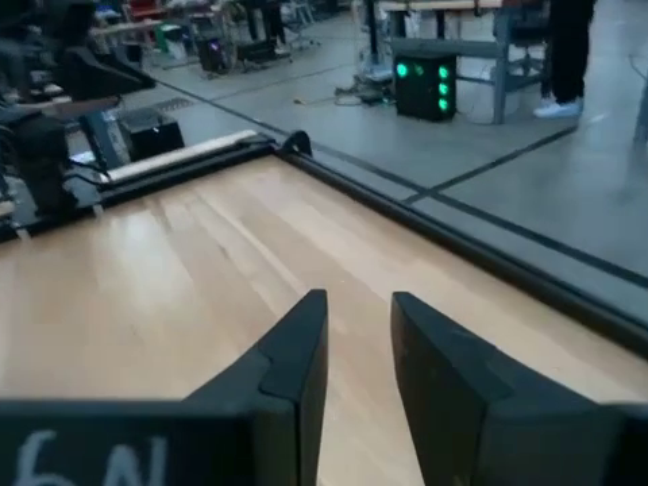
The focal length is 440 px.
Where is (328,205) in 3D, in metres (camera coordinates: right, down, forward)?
(0.007, -0.051, 0.599)

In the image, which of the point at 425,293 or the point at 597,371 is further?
the point at 425,293

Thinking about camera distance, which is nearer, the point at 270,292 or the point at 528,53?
the point at 270,292

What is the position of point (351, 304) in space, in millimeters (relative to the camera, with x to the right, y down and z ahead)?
(26, 58, 416)

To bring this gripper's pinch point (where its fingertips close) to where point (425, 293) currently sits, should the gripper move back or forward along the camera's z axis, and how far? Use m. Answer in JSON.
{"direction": "forward", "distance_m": 0.303}

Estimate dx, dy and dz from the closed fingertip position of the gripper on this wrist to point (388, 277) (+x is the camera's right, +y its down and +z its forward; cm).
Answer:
(5.4, 1.7, 33.3)

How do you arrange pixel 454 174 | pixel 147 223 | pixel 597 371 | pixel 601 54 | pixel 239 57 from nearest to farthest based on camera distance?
1. pixel 597 371
2. pixel 147 223
3. pixel 454 174
4. pixel 601 54
5. pixel 239 57

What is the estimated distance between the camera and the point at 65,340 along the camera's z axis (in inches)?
16.90

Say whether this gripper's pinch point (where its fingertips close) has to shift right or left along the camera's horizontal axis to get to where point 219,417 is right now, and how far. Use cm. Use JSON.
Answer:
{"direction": "left", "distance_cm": 1.9}

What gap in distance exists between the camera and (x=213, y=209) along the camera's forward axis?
64.1 cm

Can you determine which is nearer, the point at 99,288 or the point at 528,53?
the point at 99,288

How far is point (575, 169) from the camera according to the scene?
2.35 meters

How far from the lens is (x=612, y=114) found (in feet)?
9.64

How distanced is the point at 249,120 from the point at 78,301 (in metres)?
3.63

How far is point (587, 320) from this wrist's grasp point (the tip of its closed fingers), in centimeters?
31.8

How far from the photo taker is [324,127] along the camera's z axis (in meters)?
3.56

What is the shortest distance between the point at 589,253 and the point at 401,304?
6.324ft

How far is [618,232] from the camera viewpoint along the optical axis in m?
1.81

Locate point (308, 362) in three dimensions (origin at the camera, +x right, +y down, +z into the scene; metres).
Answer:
(-0.003, 0.019, 0.071)

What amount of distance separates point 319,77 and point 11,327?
176.29 inches

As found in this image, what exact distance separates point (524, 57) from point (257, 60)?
3.07m

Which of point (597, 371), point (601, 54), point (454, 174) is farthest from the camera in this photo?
point (601, 54)

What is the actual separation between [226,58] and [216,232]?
16.447 ft

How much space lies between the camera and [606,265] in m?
1.64

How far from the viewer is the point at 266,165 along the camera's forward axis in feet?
2.50

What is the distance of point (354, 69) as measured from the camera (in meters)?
4.57

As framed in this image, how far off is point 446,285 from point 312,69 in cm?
476.2
